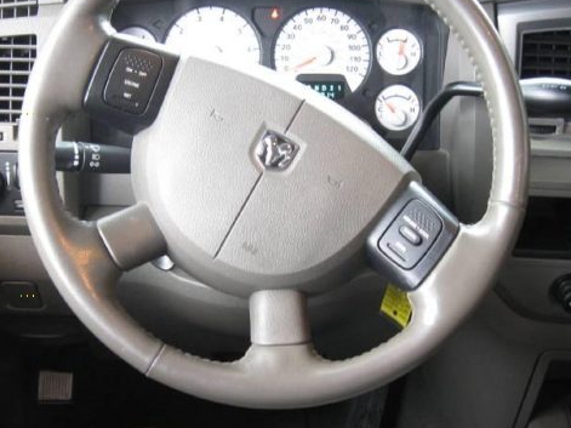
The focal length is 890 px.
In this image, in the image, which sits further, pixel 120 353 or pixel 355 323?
pixel 355 323

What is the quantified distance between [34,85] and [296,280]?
0.36 meters

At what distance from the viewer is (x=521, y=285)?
4.61 ft

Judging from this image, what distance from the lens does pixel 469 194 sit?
4.44ft

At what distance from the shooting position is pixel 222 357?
1766 mm

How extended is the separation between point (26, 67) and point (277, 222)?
0.57m

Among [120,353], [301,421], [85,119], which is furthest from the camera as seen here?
[301,421]

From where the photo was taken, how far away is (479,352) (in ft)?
4.93

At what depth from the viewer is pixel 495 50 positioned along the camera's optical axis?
37.1 inches

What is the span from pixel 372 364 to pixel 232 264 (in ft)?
0.63

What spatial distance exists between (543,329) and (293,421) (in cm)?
73

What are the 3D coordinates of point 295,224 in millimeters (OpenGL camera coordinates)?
(11, -12, -996)

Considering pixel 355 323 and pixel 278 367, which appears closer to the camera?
pixel 278 367

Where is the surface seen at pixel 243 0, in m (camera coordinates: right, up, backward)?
(-0.06, 0.32, -1.33)

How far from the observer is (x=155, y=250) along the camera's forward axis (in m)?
1.03

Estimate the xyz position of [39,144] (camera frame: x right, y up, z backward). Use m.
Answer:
(-0.27, 0.08, -0.96)

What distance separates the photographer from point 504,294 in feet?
4.65

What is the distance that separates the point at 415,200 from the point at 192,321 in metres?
0.57

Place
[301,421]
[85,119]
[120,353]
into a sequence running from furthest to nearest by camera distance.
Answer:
[301,421] > [85,119] > [120,353]

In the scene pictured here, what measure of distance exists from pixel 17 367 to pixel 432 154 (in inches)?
37.7

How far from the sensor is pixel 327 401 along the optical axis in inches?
37.3

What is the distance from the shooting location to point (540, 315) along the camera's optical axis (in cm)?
143
